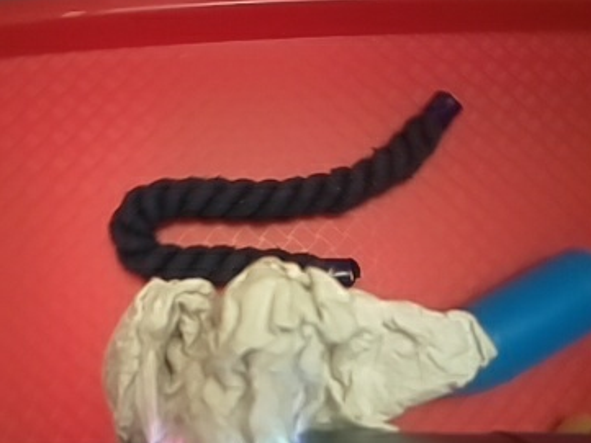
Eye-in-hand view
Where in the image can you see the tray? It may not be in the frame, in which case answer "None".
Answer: <4, 183>
